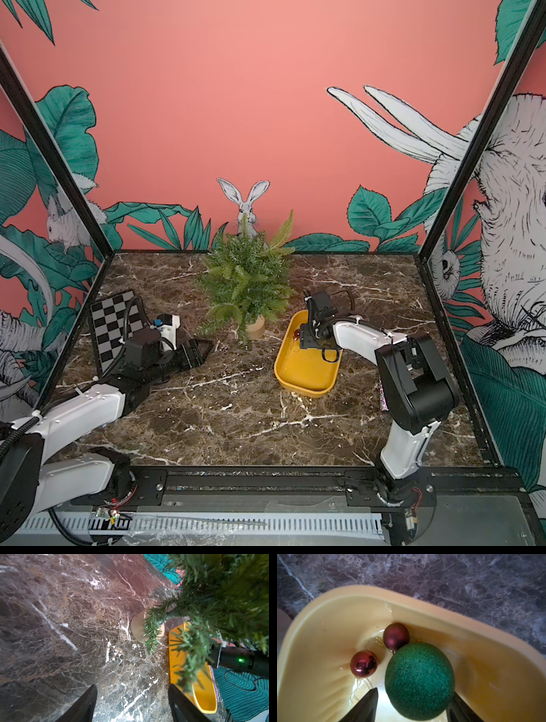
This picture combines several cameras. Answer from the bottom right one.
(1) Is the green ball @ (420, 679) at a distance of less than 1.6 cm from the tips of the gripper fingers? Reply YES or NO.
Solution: NO
